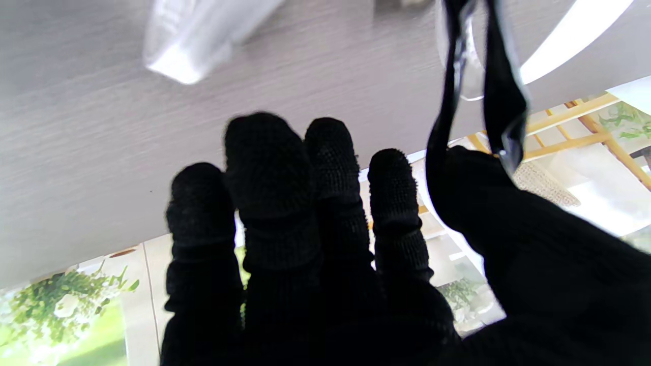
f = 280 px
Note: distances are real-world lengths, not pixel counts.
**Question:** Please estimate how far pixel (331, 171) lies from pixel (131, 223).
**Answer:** Close to 29.5 cm.

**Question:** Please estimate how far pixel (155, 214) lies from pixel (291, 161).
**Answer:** Close to 28.4 cm.

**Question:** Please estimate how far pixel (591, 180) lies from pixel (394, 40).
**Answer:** Close to 44.8 cm.

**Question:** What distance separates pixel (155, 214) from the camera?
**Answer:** Roughly 28.6 cm from the viewpoint.

